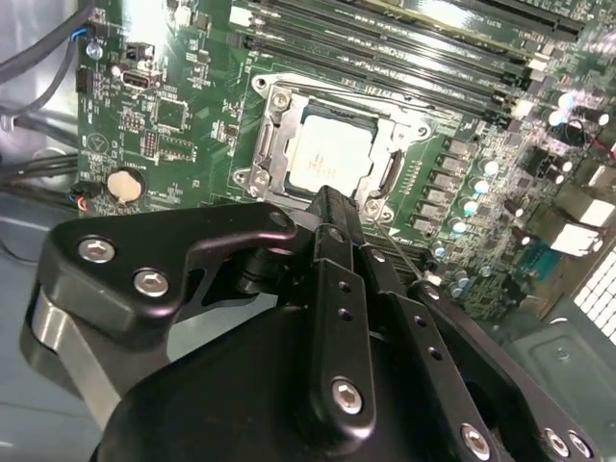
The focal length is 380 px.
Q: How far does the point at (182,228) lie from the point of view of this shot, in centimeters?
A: Approx. 8.7 cm
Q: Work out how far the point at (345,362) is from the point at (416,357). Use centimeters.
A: Approx. 2.0 cm
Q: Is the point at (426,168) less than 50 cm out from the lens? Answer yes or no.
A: Yes
